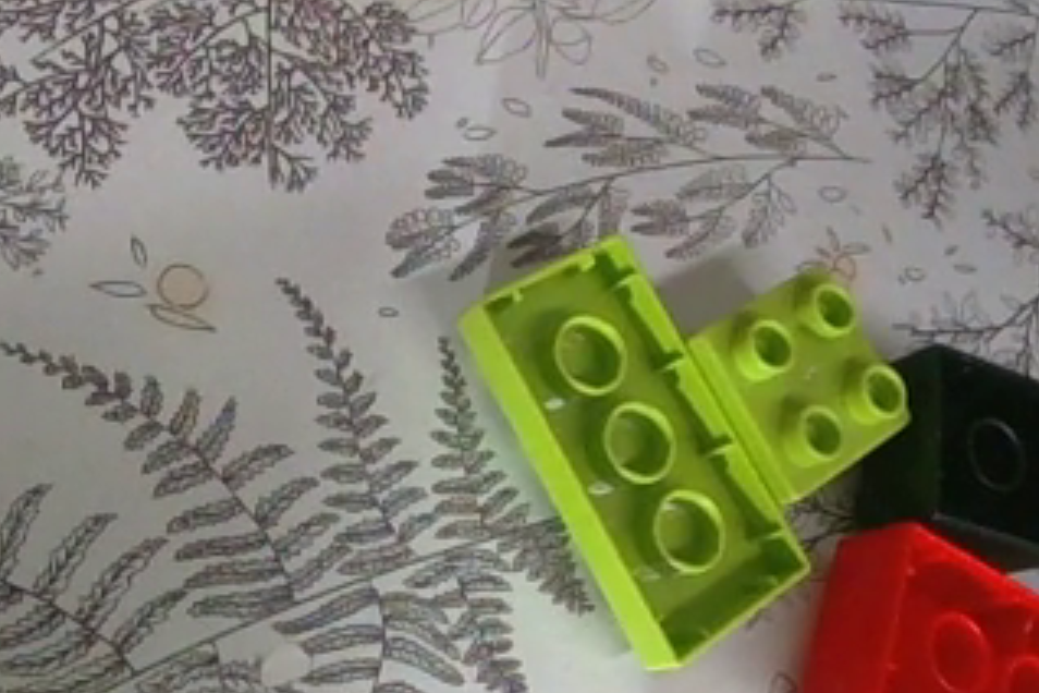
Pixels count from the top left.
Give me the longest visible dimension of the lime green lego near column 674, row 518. around 64 mm
